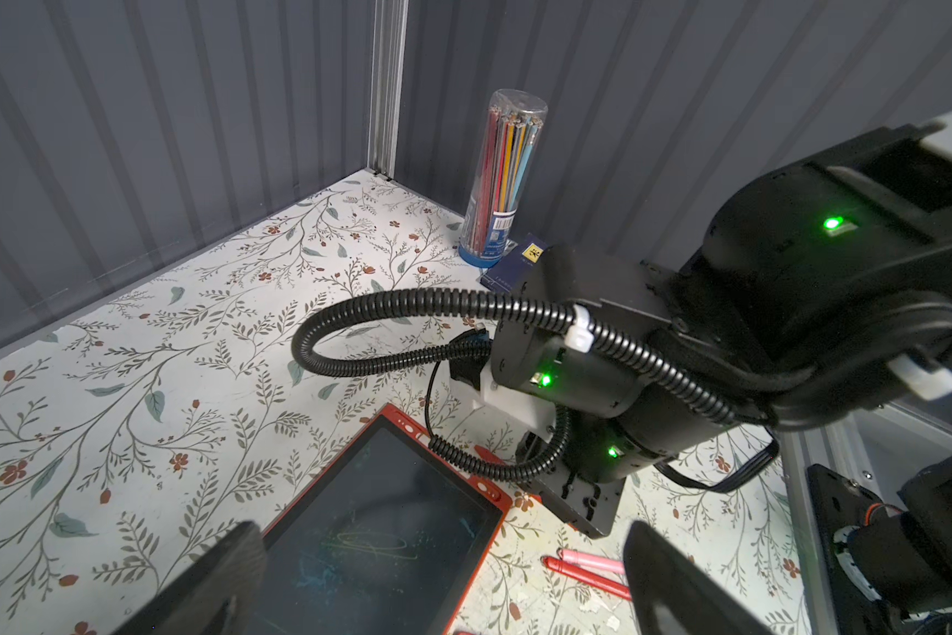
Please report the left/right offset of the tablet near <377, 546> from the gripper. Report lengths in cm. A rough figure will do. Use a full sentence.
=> The off-center distance of the tablet near <377, 546> from the gripper centerline is 5 cm to the left.
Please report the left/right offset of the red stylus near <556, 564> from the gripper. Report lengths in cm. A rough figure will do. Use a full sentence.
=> The off-center distance of the red stylus near <556, 564> from the gripper centerline is 9 cm to the right.
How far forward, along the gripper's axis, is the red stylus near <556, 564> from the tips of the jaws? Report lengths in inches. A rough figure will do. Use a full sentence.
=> The along-axis distance from the fingertips to the red stylus near <556, 564> works out to 5 in.
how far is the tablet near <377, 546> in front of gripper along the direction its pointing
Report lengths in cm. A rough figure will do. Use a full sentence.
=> The axial distance from the jaws to the tablet near <377, 546> is 12 cm.
